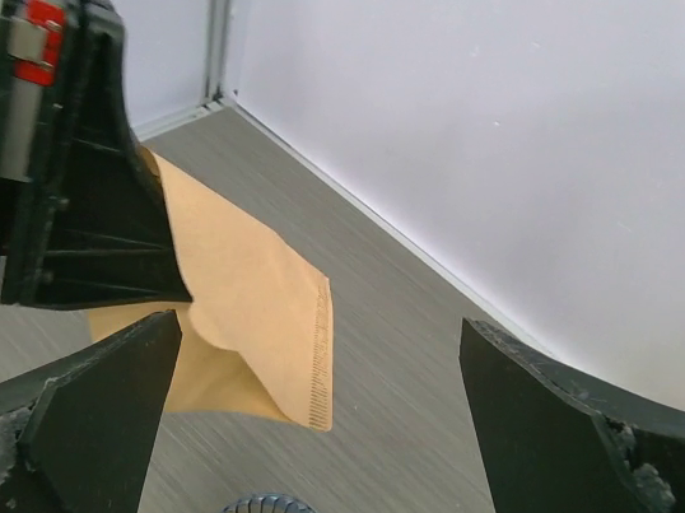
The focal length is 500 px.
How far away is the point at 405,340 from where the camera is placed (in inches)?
26.49

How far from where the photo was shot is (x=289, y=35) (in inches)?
30.26

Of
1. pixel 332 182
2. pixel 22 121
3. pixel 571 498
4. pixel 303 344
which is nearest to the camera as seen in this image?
pixel 571 498

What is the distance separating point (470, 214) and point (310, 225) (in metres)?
0.23

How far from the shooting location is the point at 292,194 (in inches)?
31.13

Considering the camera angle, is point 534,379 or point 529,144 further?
point 529,144

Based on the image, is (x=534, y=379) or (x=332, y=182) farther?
(x=332, y=182)

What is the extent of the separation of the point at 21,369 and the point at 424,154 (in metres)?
0.57

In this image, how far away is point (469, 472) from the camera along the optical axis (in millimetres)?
579

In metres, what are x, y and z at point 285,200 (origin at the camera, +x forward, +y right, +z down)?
(0.779, -0.089, -0.087)

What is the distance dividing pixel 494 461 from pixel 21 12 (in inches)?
6.13

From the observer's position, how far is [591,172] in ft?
1.94

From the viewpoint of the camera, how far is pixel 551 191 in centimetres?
63.2

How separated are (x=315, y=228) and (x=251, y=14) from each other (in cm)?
36.1

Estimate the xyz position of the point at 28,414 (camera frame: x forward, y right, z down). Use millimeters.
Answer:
(75, -49, 25)

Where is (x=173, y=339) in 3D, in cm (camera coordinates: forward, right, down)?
(14.8, -5.1, 2.5)

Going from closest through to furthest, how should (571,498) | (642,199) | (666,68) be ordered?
(571,498) → (666,68) → (642,199)

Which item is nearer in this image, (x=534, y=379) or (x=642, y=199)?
(x=534, y=379)

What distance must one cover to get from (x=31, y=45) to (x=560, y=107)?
57.8 centimetres

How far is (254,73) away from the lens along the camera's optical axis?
85.3 centimetres

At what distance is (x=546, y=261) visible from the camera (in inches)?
26.85

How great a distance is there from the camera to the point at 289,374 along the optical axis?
160 mm

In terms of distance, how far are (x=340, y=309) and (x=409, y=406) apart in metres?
0.15
